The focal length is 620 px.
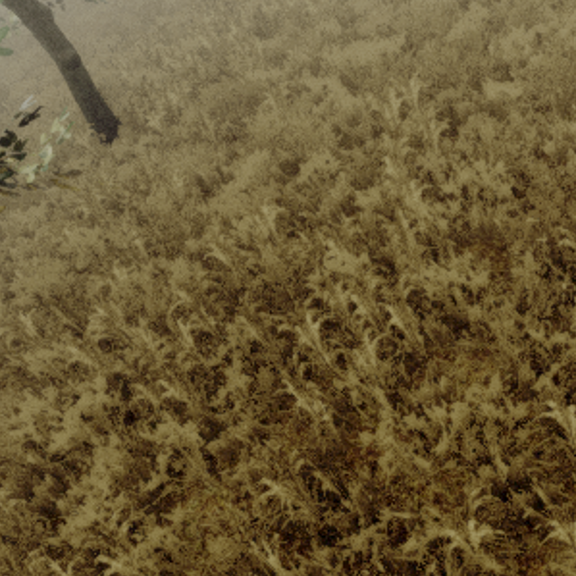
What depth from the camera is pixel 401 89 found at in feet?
20.7

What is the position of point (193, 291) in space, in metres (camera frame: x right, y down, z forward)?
(-0.83, 0.00, 5.55)

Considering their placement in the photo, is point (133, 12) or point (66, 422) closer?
point (66, 422)

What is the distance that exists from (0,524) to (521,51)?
6.48 metres

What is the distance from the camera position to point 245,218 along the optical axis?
19.5 ft

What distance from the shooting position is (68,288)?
6279 millimetres

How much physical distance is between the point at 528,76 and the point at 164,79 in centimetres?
658

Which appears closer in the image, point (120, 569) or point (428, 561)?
point (428, 561)

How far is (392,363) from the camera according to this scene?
4405mm

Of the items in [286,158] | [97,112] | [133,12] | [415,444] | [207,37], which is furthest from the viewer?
[133,12]

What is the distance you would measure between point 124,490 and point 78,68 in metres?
6.81

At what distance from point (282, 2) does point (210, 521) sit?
27.6 feet

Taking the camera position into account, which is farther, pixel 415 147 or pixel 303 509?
pixel 415 147

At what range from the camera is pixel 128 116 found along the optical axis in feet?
30.3

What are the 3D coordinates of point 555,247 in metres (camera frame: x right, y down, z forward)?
(1.96, -0.32, 4.42)

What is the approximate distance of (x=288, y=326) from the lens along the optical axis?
4.70 metres

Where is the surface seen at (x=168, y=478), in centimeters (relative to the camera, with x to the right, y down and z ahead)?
(-83, 131, 461)

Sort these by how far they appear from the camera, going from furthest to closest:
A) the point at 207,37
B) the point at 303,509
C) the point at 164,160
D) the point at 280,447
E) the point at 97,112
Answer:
1. the point at 207,37
2. the point at 97,112
3. the point at 164,160
4. the point at 280,447
5. the point at 303,509

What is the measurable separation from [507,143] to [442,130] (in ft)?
3.03

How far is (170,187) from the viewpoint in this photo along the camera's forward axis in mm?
7098

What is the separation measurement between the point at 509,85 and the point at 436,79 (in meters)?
0.89

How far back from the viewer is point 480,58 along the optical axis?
6.47 metres

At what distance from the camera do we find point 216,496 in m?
4.75
